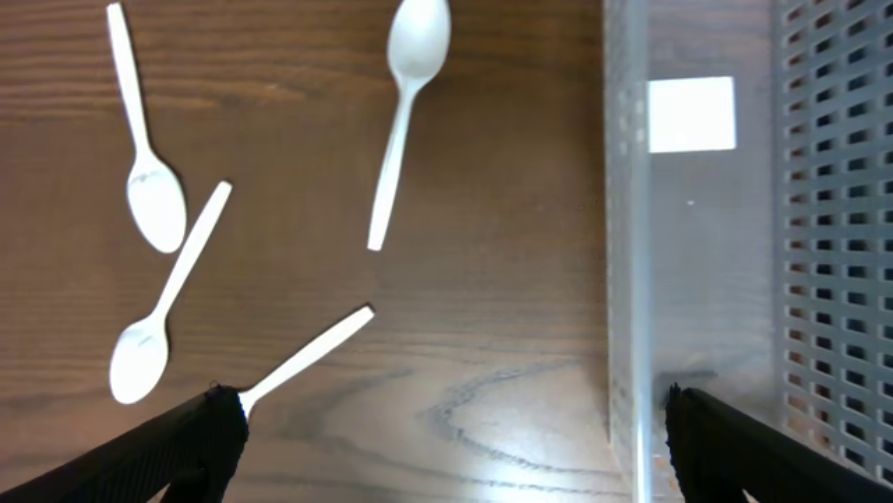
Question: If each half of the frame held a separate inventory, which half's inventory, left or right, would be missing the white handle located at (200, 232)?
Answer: right

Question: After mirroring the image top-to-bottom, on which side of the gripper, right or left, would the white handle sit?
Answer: left

